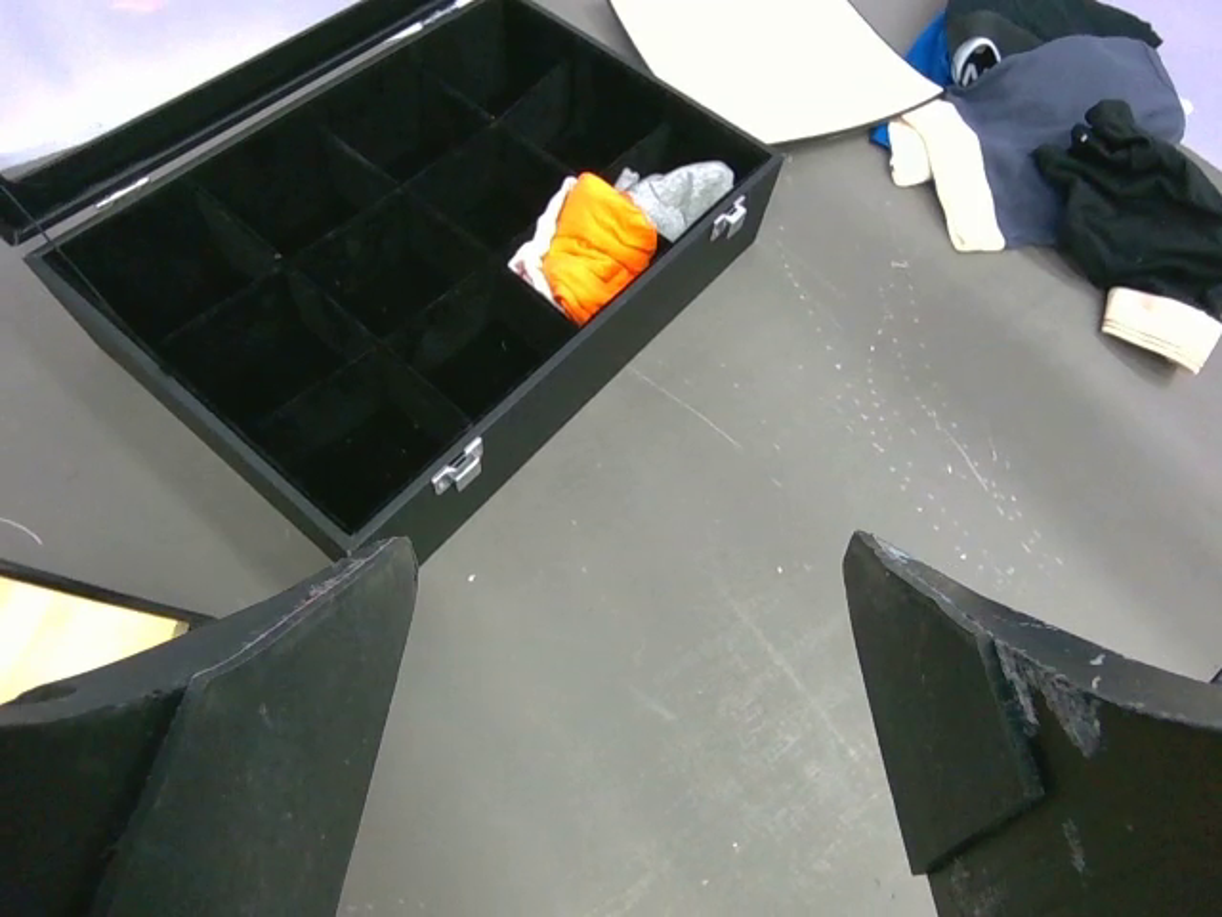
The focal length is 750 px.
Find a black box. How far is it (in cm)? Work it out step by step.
Pixel: (308, 287)
Edge pixels: (254, 59), (585, 401)
Span in the image = sqrt((585 - 254)^2 + (401 - 59)^2) = 476 px
Real span: about 27.7 cm
Distance from the camera = focal length * real span / span in the image = 750 * 27.7 / 476 = 43.6 cm
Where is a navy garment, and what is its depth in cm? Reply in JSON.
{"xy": [927, 56], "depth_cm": 60.6}
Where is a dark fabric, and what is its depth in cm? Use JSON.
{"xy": [1138, 228], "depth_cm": 50.2}
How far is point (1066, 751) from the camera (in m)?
0.073
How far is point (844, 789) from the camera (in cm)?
36.7
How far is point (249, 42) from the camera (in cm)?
53.6
